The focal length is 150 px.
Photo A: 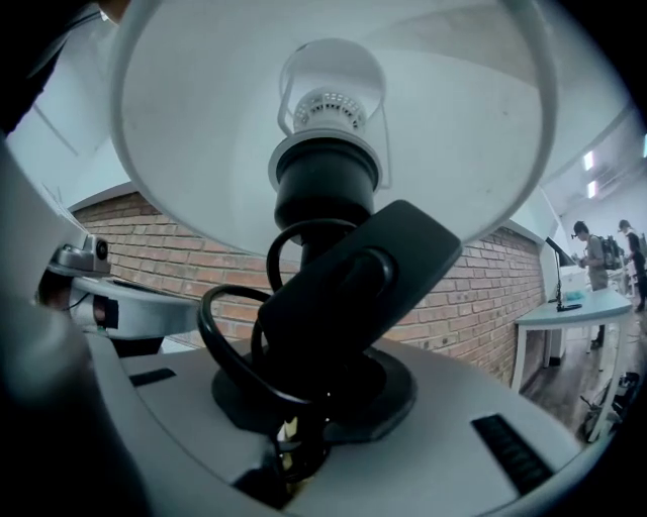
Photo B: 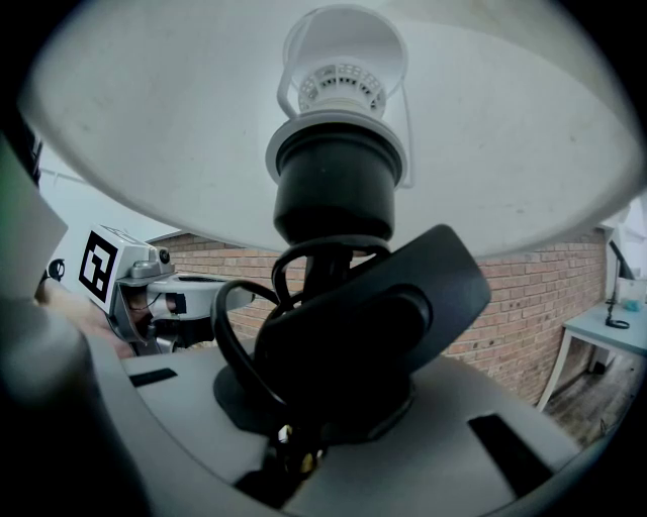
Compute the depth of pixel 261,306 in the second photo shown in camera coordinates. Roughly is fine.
0.80 m.
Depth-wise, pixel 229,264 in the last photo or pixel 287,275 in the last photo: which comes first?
Looks like pixel 287,275 in the last photo.
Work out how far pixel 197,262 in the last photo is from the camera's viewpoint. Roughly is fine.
Roughly 0.99 m from the viewpoint.
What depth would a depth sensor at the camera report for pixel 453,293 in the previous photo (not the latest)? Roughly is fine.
Pixel 453,293 in the previous photo (not the latest) sits about 0.56 m away.
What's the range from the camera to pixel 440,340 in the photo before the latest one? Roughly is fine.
About 0.50 m from the camera.
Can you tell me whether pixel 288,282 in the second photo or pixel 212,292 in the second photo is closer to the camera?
Closer: pixel 212,292 in the second photo
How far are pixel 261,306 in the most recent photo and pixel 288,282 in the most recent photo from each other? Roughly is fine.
It comes to 0.23 m.
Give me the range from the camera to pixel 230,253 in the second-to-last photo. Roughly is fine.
I'd say 0.52 m.
